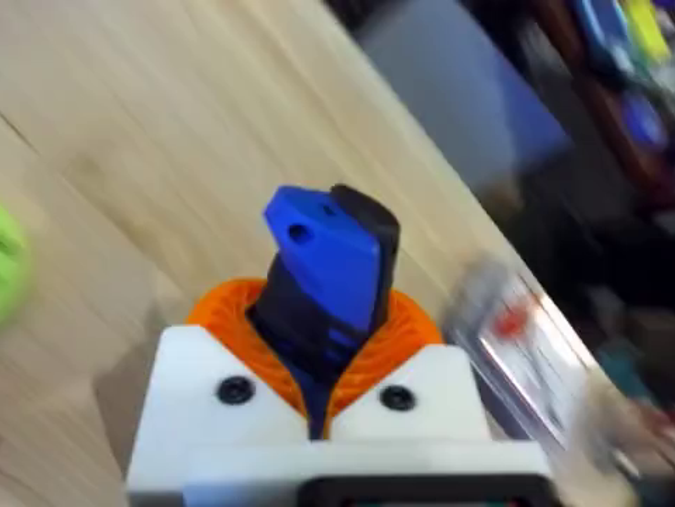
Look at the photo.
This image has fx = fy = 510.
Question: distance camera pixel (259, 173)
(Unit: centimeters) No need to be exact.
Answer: I'd say 39 centimeters.

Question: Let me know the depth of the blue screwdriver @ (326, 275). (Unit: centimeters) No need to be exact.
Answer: About 16 centimeters.

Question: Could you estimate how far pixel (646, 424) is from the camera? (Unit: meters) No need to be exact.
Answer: About 0.59 meters from the camera.

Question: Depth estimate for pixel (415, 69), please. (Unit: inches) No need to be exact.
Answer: Close to 56 inches.

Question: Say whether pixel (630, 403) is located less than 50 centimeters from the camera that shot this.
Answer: no

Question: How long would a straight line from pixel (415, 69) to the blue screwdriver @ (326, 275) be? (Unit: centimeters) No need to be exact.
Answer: Around 137 centimeters, point to point.

